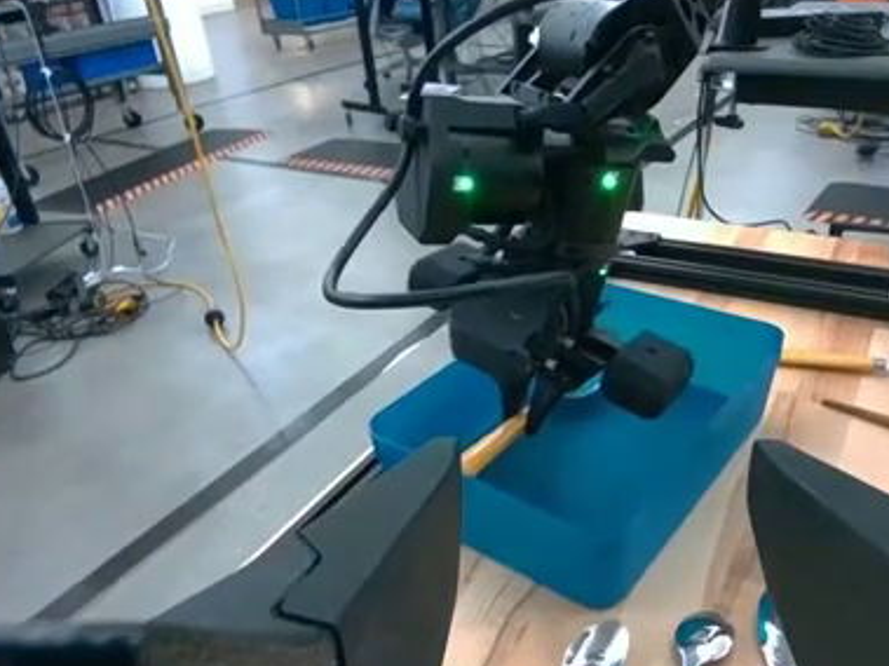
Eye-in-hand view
[request] If the gripper moved sideways into the orange handle @ (482,451), which side of the gripper, right or left, would lead into the contact, as the camera sees it?
[reply] Left
[request] Suppose the image is mirrored so that its top and bottom trade places. Is the blue tray @ (582,498) then on the left or right side?
[reply] Right
[request] If the right half of the photo were blacked out, could you still see the part of the blue tray @ (582,498)?
[reply] No
